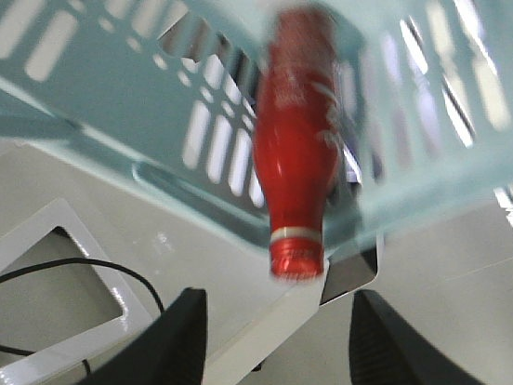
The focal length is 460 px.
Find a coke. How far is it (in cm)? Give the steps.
Location: (295, 157)
Endpoints: (254, 143), (339, 143)
Size in the image = 339 - 254 = 85 px
True size ≈ 4.9 cm
Depth = focal length · true size / size in the image = 460 · 4.9 / 85 = 26.5 cm
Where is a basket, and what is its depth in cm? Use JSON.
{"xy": [124, 102], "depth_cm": 25.8}
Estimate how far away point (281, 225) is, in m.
0.234
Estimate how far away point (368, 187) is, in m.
0.267
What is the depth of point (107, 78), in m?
0.258
